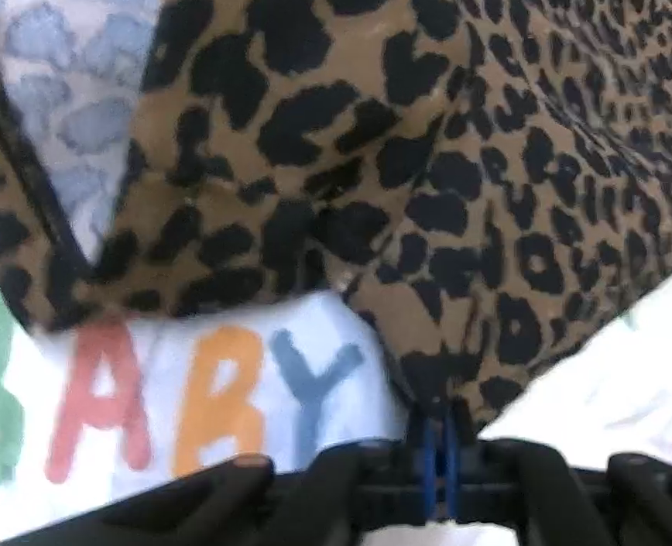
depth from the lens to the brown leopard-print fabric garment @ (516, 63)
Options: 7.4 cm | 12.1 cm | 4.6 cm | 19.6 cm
19.6 cm

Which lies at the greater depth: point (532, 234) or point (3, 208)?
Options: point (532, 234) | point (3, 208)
point (532, 234)

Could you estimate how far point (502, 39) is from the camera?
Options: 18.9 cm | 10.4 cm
18.9 cm

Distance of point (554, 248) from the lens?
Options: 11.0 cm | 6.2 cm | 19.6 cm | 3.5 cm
19.6 cm

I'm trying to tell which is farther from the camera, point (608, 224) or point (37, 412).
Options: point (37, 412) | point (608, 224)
point (608, 224)

